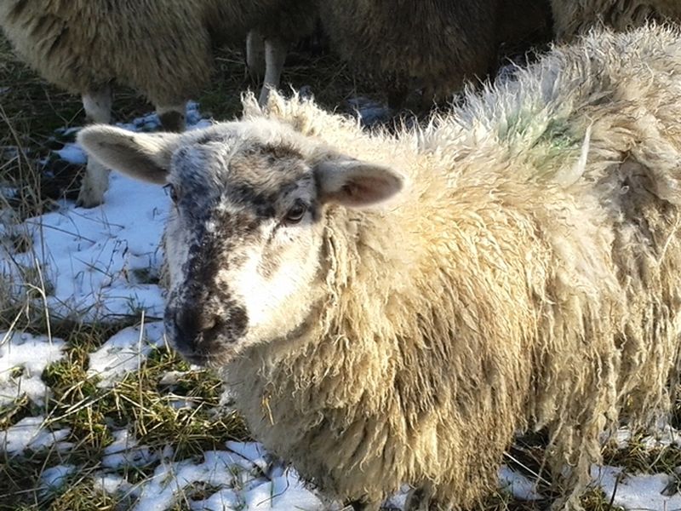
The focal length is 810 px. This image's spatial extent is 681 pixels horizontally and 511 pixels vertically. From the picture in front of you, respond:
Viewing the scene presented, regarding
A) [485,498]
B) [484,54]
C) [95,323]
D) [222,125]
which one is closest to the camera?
[222,125]

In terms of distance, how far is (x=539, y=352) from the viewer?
7.46 ft

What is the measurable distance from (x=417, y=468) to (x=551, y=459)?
25.4 inches

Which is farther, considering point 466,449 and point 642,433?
point 642,433

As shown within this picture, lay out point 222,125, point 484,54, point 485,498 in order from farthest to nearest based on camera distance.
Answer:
point 484,54
point 485,498
point 222,125

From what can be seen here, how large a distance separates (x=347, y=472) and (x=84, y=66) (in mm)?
2614

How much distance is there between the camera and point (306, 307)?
193cm

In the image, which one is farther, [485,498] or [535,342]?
[485,498]

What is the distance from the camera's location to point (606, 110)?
240 cm

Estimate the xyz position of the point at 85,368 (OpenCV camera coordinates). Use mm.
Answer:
(-1042, 461, 3297)

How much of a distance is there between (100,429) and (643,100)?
2212mm

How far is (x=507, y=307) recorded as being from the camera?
7.08 feet

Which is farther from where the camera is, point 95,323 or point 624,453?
point 95,323

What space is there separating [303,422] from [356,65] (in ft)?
8.63

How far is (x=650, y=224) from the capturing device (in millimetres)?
2318

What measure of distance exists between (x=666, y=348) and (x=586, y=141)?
28.0 inches

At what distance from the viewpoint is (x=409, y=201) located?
6.86 ft

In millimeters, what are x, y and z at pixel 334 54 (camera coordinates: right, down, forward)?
(-38, -1384, 5566)

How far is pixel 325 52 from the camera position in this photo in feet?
18.6

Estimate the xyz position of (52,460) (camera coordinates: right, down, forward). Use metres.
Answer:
(-1.05, 0.74, 2.93)

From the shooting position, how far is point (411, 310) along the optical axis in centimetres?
209

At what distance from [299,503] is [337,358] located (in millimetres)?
912

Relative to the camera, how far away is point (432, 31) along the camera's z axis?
3.97 meters
